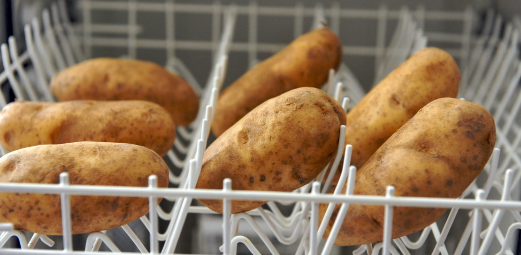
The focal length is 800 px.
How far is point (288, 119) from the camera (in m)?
0.504
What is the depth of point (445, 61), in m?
0.568
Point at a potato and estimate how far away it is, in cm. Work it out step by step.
Pixel: (418, 169)
Edge pixels: (336, 243), (486, 110)
Apparent size = sqrt((486 - 336)^2 + (243 - 110)^2) = 200 px
True size: about 12.0 cm
Distance = focal length * true size / apparent size = 800 * 12.0 / 200 = 48.0 cm
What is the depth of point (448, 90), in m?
0.559
